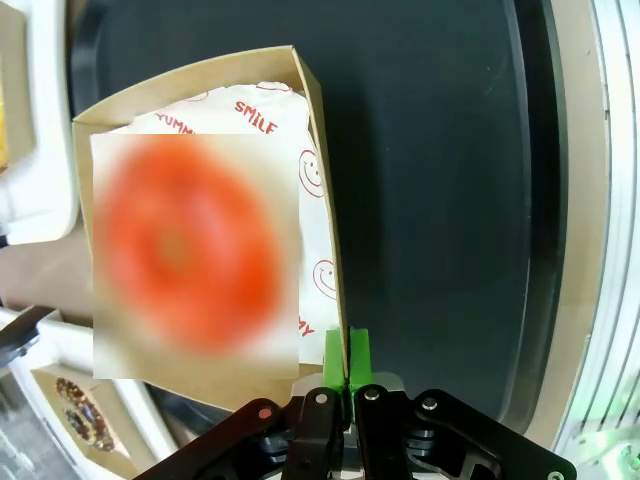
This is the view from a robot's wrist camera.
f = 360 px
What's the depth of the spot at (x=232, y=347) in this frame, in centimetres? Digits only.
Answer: 15.0
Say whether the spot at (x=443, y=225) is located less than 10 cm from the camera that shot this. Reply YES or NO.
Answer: NO.
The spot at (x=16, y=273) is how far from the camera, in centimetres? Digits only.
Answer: 28.6
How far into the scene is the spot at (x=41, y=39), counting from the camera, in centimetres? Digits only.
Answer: 18.3
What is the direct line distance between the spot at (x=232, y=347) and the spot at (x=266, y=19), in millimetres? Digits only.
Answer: 154
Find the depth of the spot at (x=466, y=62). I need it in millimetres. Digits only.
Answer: 134
